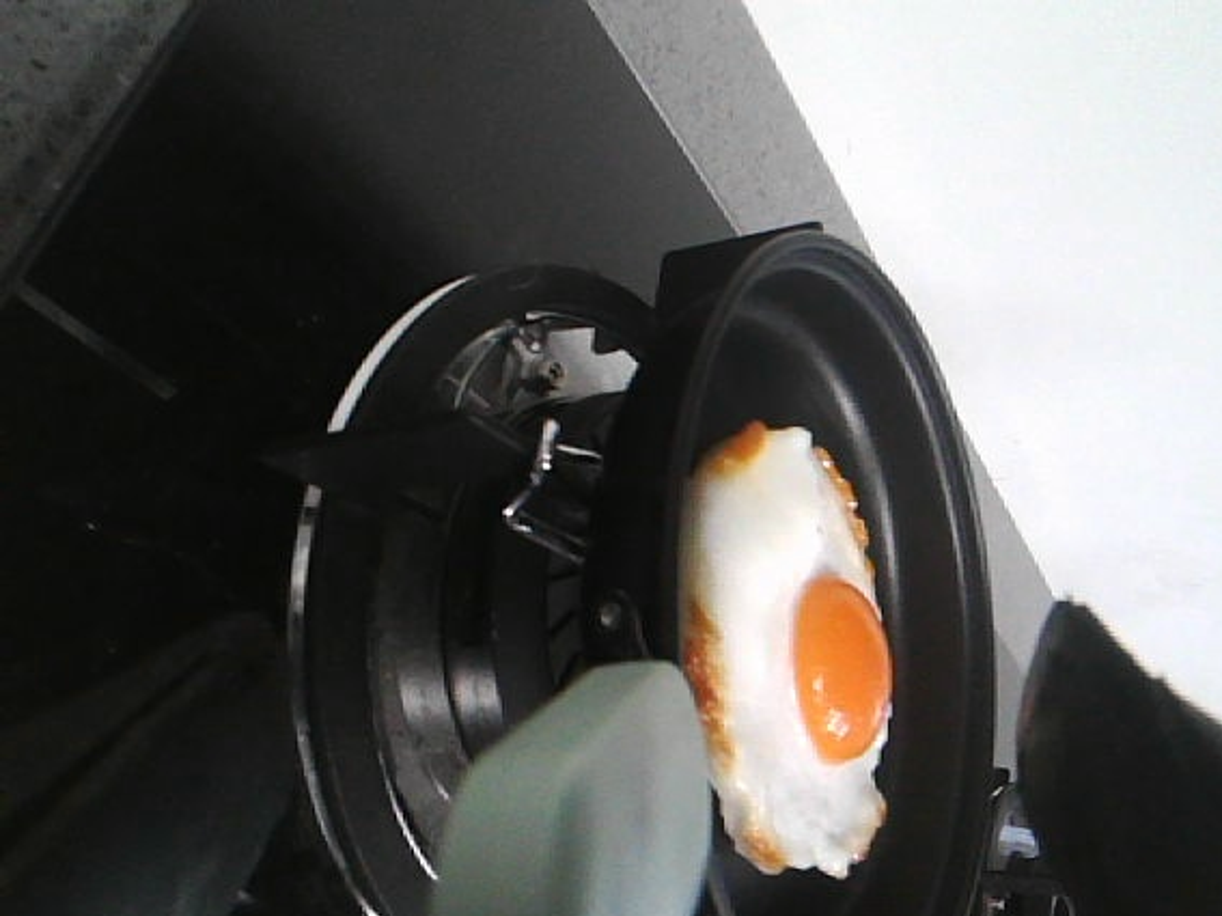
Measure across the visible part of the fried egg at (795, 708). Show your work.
Actual size ≈ 10.1 cm
Edge pixels: (742, 429), (827, 874)
Apparent size = √((827 - 742)² + (874 - 429)²) = 453 px
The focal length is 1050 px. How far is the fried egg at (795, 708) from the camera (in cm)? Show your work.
Depth = focal length × actual size / apparent size = 1050 × 10.1 / 453 = 23.4 cm
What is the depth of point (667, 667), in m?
0.123
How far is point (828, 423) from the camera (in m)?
0.281
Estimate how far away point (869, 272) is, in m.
0.252
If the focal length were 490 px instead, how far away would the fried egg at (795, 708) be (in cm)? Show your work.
Depth = focal length × actual size / apparent size = 490 × 10.1 / 453 = 10.9 cm
